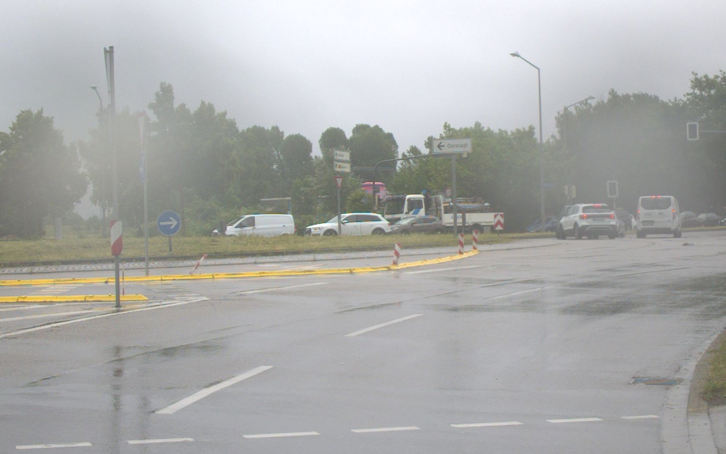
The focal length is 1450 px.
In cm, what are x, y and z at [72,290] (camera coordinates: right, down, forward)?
(-490, 106, 2447)

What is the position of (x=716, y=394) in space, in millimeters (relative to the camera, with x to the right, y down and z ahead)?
(2725, 1279, 11183)

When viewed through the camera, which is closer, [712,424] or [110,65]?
[712,424]

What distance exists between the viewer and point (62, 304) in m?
21.4

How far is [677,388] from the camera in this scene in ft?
39.7

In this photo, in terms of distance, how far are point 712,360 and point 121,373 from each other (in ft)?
34.0

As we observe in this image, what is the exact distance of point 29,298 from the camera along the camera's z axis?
71.7 feet

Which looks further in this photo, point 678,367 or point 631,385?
point 678,367

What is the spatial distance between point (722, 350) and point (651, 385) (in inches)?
68.3

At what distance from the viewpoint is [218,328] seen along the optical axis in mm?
17109

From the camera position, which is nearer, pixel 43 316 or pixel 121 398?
pixel 43 316

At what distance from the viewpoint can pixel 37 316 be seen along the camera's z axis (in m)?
20.7

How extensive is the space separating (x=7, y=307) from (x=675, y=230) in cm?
5253

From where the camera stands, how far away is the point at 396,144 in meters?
45.8

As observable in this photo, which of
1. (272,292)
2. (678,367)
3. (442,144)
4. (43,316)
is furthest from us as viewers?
(442,144)

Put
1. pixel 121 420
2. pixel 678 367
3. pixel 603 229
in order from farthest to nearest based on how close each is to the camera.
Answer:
pixel 603 229, pixel 121 420, pixel 678 367

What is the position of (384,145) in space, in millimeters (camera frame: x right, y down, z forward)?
(690, -2541, 45705)

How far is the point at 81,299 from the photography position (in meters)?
22.0

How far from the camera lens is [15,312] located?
66.4ft

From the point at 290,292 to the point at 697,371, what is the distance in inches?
444

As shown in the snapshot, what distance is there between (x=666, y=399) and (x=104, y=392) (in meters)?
11.3

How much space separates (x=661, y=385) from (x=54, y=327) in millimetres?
8091

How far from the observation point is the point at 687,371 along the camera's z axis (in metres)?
13.1
